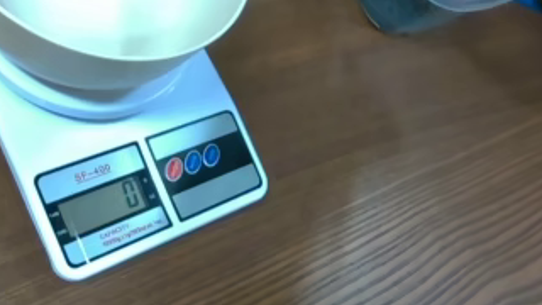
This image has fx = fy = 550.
Depth of the spot at x=36, y=232 from the viewer?
1. 0.486 m
2. 0.177 m
3. 0.293 m
4. 0.804 m

3. 0.293 m

Of the spot at x=344, y=183 and the spot at x=70, y=200, which sits deeper in the scene?
1. the spot at x=70, y=200
2. the spot at x=344, y=183

2. the spot at x=344, y=183

How far would I have to move to get from the spot at x=292, y=31 to the spot at x=344, y=183 in a straight line?
1. 0.303 m
2. 0.200 m
3. 0.458 m
4. 0.132 m

4. 0.132 m

Of the spot at x=66, y=226 and the spot at x=322, y=21, which is a longer way from the camera?
1. the spot at x=322, y=21
2. the spot at x=66, y=226

1. the spot at x=322, y=21

Give me the depth of the spot at x=327, y=182.
1. 0.169 m
2. 0.266 m
3. 0.419 m

3. 0.419 m

Where along the depth axis is the spot at x=292, y=31, counting from the camera?
1. 0.461 m
2. 0.734 m

1. 0.461 m

Let me check the distance from the spot at x=322, y=21 to the spot at x=66, y=226.
1. 0.457 m
2. 0.291 m

2. 0.291 m

